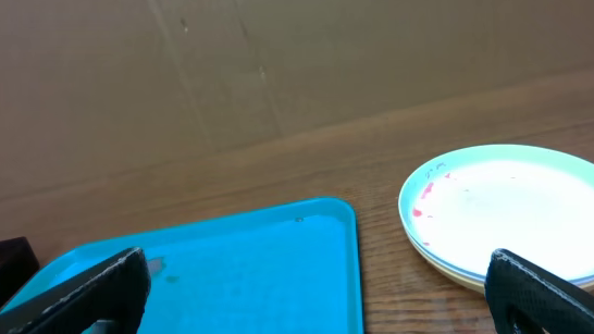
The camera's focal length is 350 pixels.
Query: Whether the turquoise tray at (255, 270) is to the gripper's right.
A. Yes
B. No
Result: B. No
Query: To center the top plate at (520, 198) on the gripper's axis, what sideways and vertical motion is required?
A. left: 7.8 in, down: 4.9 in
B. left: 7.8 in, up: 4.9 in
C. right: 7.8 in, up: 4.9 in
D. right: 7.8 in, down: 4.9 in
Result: D. right: 7.8 in, down: 4.9 in
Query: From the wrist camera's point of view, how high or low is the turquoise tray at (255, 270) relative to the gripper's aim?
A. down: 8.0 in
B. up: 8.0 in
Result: A. down: 8.0 in
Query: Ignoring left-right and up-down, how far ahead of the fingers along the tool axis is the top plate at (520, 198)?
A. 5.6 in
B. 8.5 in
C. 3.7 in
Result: B. 8.5 in
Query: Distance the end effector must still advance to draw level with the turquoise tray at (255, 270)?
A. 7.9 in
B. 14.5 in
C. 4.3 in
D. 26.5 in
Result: A. 7.9 in
